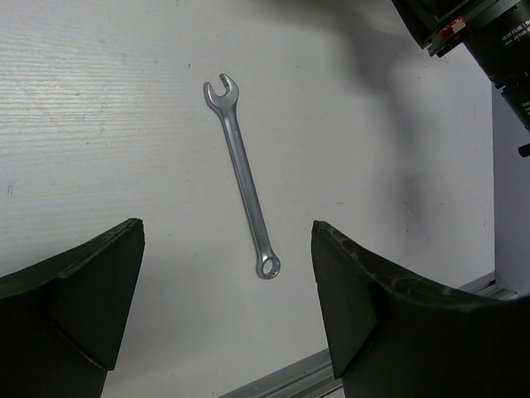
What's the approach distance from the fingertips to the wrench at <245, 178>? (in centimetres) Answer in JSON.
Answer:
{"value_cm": 12.3}
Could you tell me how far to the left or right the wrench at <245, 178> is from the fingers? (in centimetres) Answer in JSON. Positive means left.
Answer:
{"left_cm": -1.0}
